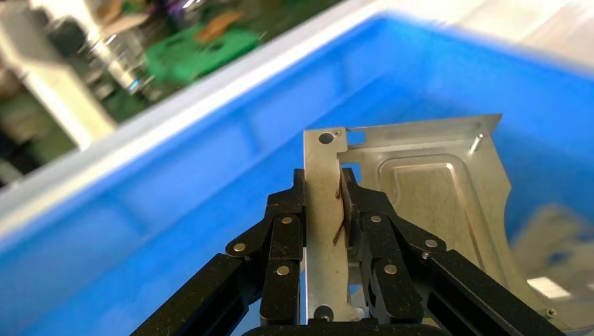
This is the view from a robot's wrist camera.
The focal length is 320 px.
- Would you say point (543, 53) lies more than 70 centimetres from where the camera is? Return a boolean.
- false
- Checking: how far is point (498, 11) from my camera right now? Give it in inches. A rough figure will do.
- about 18 inches
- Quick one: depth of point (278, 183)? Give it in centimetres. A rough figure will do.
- about 31 centimetres
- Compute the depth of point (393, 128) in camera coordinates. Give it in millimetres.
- about 187 millimetres
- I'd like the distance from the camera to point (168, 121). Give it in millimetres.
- about 443 millimetres
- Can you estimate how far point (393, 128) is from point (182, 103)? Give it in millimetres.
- about 375 millimetres
